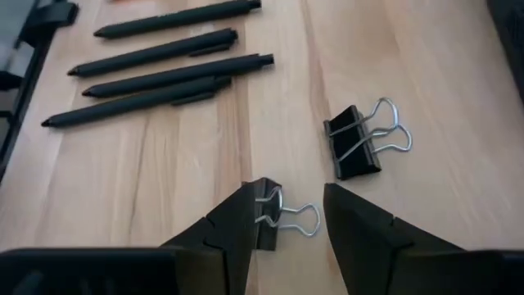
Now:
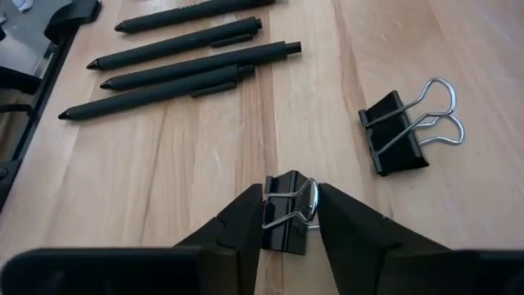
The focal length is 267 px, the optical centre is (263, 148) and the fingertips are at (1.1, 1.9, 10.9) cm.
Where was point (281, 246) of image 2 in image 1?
[253, 245]
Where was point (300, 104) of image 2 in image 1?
[272, 113]
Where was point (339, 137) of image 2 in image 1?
[306, 145]
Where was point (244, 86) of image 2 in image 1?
[221, 95]
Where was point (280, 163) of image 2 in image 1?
[254, 169]
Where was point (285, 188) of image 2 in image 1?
[257, 194]
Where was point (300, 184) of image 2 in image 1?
[270, 190]
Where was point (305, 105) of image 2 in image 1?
[277, 114]
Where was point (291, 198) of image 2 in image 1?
[262, 203]
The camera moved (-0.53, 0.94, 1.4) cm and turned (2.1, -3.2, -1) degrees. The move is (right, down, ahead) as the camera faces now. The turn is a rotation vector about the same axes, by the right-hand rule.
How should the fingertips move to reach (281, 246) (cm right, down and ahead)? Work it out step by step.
Match in image 1: (253, 245)
Lens distortion: small
Without the rotation = (253, 245) rotated by (-2.1, 3.2, 1) degrees = (266, 256)
Shift in x = 266 - 281 = -15 px
Pixels from centre = 266 - 263 = 3 px
Depth = (focal length * move right - pixels from centre * move ahead) / shift = (267 * (-0.53) - 3 * 1.4) / (-15) = (-141.51 - 4.2) / (-15) = -145.71 / (-15) = 9.7 cm
Right of the camera = (x - centre x) * depth / focal length = (281 - 263) * 9.7 / 267 = 0.7 cm
Down from the camera = (y - centre y) * depth / focal length = (246 - 148) * 9.7 / 267 = 3.6 cm
Offset = (right, down, depth) - fingertips = (0.7, 3.6, 9.7) - (1.1, 1.9, 10.9) = (-0.4, 1.7, -1.2) cm
If I closed now, would that point be between the fingertips? maybe
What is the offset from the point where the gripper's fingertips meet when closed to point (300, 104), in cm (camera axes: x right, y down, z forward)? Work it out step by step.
Match in image 1: (272, 113)
Lens distortion: small
Without the rotation = (272, 113) rotated by (-2.1, 3.2, 1) degrees = (287, 123)
Shift in y = 123 - 104 = 19 px
Pixels from centre = 123 - 148 = -25 px
Depth = (focal length * move down - pixels from centre * move ahead) / shift = (267 * 0.94 - (-25) * 1.4) / 19 = (250.98 - (-35)) / 19 = 285.98 / 19 = 15.1 cm
Right of the camera = (x - centre x) * depth / focal length = (300 - 263) * 15.1 / 267 = 2.1 cm
Down from the camera = (y - centre y) * depth / focal length = (104 - 148) * 15.1 / 267 = -2.5 cm
Offset = (right, down, depth) - fingertips = (2.1, -2.5, 15.1) - (1.1, 1.9, 10.9) = (1.0, -4.4, 4.2) cm
If I closed now, would that point be between the fingertips? no
